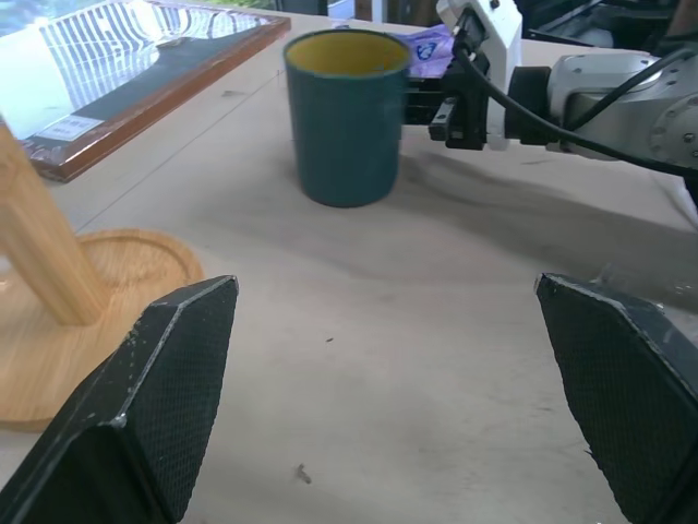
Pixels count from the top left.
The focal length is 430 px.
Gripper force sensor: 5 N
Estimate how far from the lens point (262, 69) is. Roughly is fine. 0.49 m
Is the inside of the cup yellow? Yes, it is yellow.
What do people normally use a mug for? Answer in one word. Drinking
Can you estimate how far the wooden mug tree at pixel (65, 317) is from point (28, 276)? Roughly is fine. 0.03 m
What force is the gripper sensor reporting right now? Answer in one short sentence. The gripper force sensor reads 5 N.
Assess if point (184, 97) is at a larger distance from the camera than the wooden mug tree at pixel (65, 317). yes
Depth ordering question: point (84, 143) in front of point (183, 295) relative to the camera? no
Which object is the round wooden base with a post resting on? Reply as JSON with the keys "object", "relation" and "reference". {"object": "round wooden base with a post", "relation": "on", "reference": "table"}
